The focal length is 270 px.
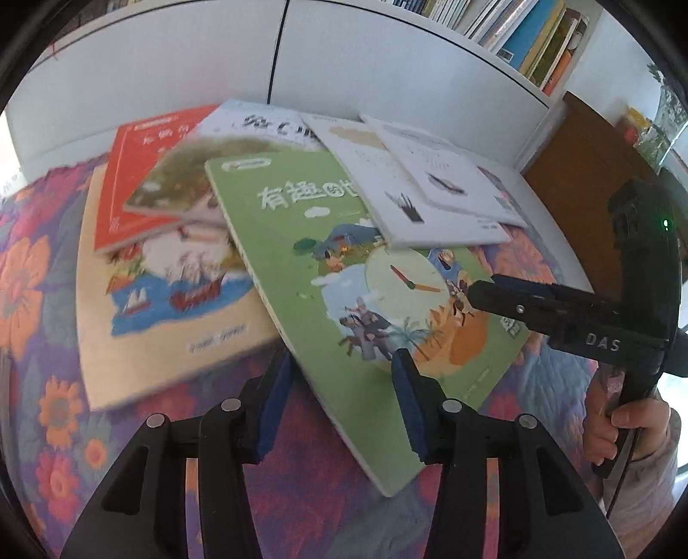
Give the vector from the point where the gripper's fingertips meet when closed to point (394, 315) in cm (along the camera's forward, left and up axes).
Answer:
(1.4, -3.0, 1.9)

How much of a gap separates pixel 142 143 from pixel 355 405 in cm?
29.1

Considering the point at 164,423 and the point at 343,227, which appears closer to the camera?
the point at 164,423

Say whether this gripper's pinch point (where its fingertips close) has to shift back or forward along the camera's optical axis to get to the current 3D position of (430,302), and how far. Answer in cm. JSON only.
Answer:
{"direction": "forward", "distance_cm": 2.8}

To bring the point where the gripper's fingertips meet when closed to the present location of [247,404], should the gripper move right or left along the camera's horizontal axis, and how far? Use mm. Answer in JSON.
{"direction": "left", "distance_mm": 30}

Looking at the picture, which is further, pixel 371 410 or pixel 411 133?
pixel 411 133

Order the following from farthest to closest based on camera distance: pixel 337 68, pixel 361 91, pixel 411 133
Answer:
1. pixel 411 133
2. pixel 361 91
3. pixel 337 68

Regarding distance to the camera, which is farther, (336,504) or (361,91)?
(361,91)

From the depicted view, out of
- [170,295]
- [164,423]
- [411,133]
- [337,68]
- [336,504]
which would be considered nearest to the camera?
[164,423]

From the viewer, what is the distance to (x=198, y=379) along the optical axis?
113 millimetres

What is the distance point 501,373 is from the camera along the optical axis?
150 mm

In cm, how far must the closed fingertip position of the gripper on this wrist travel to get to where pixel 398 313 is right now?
4.1

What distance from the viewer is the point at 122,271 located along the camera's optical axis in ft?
0.387

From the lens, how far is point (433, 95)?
30.4 cm

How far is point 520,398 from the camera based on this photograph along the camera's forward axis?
0.150 metres

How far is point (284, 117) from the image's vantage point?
25.4cm

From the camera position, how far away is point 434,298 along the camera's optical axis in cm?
16.1

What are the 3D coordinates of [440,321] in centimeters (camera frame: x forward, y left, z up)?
(15.4, -6.1, -2.2)

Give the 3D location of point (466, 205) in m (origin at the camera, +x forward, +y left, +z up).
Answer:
(0.230, -0.122, 0.079)

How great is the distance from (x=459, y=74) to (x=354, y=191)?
0.306m

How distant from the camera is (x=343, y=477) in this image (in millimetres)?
105

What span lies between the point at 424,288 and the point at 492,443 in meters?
0.113

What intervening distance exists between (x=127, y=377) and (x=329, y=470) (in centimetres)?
11.0

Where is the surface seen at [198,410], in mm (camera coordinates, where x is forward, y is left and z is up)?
(105, 69, -60)

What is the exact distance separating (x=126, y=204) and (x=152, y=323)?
0.091 metres

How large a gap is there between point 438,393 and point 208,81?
1.276 ft

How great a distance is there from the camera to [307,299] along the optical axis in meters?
0.130
